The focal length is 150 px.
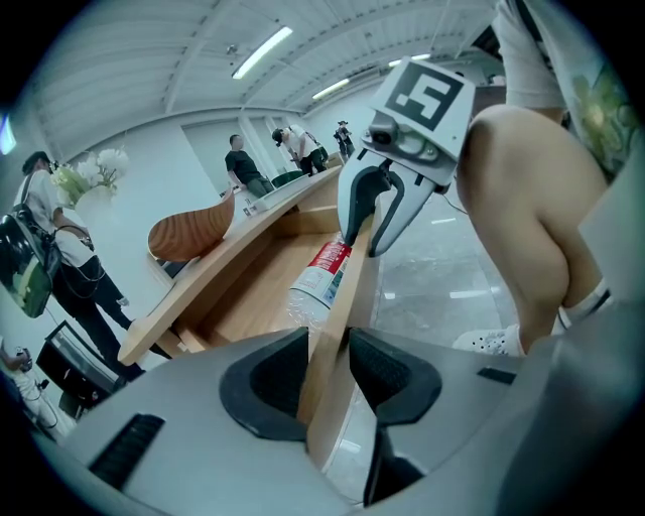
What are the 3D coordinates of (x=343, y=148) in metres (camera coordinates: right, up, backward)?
(0.507, 3.200, -3.975)

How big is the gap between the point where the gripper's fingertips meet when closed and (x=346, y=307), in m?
0.017

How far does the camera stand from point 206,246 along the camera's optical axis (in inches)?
10.19

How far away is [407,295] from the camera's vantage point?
50.7cm

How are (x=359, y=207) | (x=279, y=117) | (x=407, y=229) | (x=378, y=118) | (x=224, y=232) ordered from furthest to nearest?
(x=279, y=117)
(x=407, y=229)
(x=224, y=232)
(x=359, y=207)
(x=378, y=118)

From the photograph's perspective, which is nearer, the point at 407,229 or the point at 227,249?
the point at 227,249

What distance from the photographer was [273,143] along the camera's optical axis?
349.0 centimetres

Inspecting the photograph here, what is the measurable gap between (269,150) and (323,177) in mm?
4124

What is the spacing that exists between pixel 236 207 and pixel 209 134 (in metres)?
1.838

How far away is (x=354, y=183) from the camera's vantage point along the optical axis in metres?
0.160

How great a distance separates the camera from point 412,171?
12.6 centimetres

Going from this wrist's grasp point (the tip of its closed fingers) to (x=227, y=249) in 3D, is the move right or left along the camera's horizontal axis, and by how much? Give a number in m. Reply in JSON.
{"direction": "left", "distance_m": 0.155}

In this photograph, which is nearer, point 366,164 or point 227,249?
point 366,164

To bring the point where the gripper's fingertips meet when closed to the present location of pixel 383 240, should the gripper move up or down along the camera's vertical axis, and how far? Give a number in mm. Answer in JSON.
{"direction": "up", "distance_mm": 69}

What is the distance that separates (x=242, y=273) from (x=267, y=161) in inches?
152.82

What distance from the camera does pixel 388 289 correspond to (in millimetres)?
567

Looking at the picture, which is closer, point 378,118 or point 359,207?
point 378,118

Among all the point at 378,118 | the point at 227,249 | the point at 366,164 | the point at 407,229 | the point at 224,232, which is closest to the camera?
the point at 378,118

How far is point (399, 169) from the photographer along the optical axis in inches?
5.18

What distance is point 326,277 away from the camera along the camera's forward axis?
0.547 ft

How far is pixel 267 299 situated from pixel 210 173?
314.2 cm

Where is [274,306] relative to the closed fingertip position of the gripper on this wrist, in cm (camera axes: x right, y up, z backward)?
(-9.2, -3.0, -12.4)

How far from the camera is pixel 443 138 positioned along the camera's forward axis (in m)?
0.083

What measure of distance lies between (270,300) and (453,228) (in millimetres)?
885

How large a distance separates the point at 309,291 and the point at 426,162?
0.171 metres

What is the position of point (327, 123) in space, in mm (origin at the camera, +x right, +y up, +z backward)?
(29, 4409, -4116)

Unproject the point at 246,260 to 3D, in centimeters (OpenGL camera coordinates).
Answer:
(-19.9, -1.2, -35.5)
